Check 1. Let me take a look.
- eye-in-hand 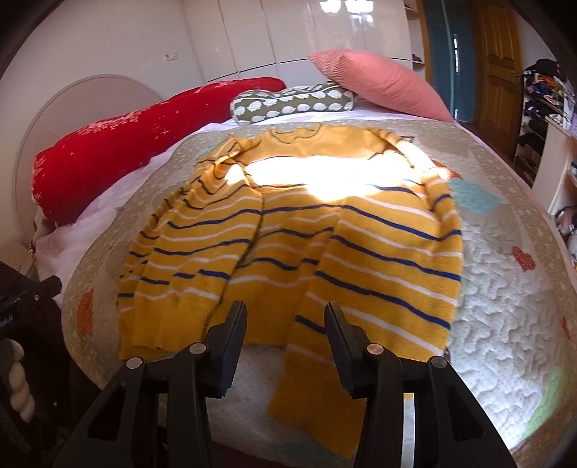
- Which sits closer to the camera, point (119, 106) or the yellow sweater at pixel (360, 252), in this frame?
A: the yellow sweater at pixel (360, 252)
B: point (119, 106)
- A
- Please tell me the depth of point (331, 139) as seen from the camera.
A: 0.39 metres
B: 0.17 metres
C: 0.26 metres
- A
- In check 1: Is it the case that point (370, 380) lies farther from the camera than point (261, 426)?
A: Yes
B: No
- B
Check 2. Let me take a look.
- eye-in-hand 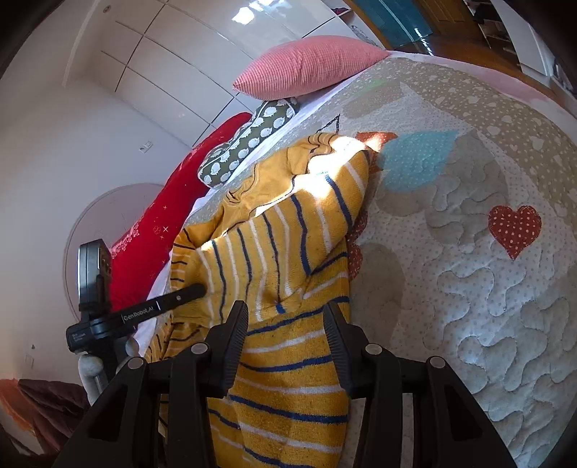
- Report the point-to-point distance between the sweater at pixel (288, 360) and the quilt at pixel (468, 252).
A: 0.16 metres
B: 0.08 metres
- A
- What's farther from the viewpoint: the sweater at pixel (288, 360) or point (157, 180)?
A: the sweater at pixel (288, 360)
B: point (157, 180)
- B
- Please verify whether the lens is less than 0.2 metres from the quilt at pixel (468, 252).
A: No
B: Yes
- B
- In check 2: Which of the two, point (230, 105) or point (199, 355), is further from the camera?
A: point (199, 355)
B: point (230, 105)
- B
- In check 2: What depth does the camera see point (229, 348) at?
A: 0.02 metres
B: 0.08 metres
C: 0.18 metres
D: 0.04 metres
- B
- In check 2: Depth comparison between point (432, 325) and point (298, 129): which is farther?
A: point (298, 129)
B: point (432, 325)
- A
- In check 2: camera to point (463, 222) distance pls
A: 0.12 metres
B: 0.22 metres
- A
